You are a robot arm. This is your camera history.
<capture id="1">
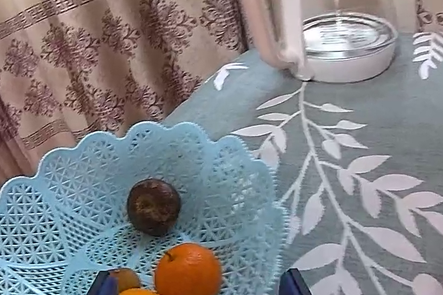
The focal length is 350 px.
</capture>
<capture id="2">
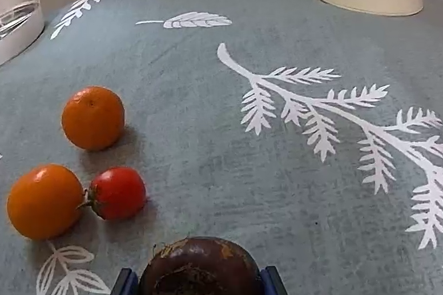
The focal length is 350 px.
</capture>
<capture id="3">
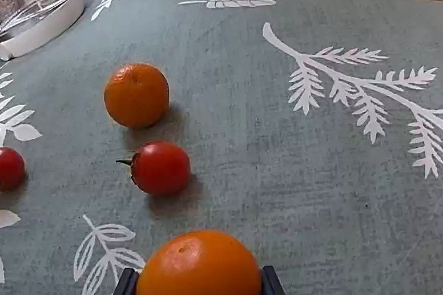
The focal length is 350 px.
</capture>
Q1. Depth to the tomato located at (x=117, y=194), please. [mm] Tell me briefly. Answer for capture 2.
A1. About 162 mm from the camera.

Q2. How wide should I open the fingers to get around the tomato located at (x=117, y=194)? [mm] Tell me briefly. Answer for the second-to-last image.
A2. The tomato located at (x=117, y=194): about 29 mm.

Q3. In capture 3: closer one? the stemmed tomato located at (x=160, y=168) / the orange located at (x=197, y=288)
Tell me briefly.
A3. I'd say the orange.

